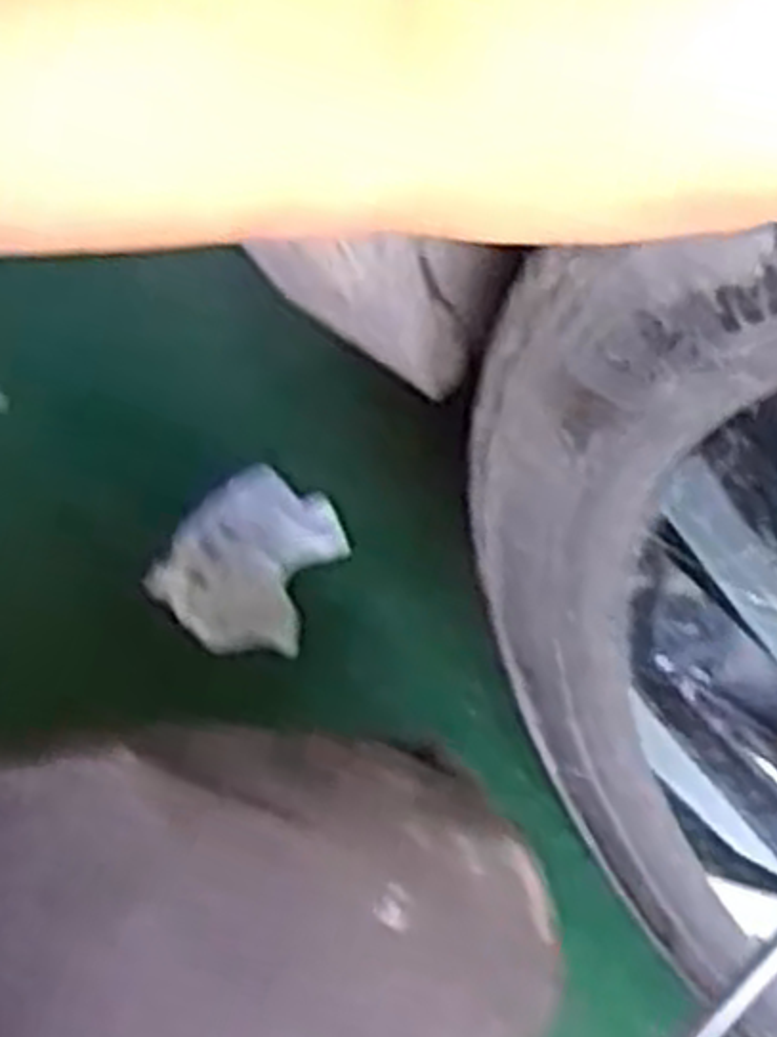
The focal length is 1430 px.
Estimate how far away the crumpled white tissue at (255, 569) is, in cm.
108.7
